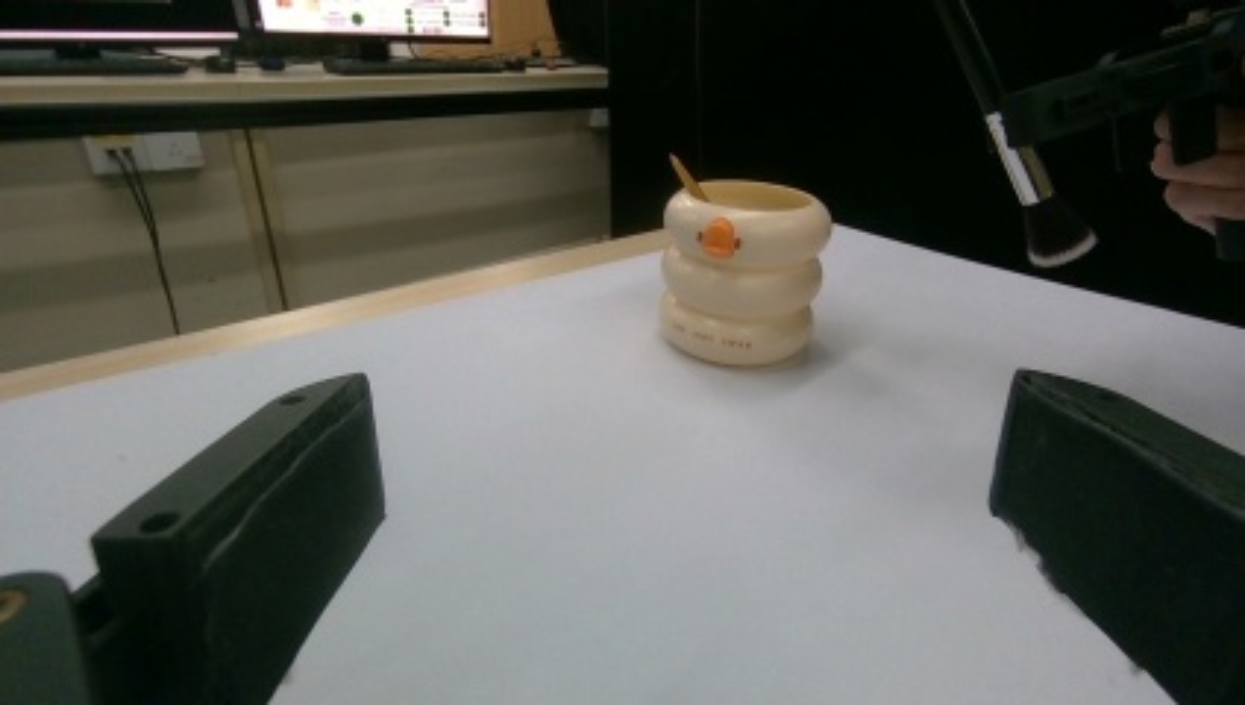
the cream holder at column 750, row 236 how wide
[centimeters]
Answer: About 9.4cm across.
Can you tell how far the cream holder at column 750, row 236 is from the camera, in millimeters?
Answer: That's 355mm.
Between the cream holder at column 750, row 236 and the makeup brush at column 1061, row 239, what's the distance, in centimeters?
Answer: Looks like 14.6cm.
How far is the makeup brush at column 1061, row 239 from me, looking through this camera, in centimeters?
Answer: I'd estimate 28.5cm.
